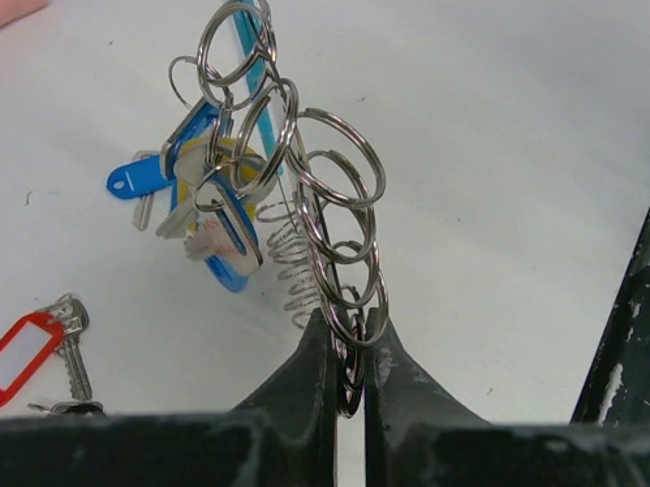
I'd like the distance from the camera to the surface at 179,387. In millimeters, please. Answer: 242 millimeters or so.
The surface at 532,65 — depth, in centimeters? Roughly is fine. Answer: Roughly 39 centimeters from the viewpoint.
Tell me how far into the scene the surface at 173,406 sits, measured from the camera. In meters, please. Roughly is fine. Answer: Approximately 0.24 meters.
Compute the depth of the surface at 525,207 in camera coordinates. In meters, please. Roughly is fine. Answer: Estimated at 0.32 meters.
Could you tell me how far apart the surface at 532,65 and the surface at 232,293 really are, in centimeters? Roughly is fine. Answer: About 30 centimeters, straight-line.
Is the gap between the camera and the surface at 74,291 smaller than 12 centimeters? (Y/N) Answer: N.
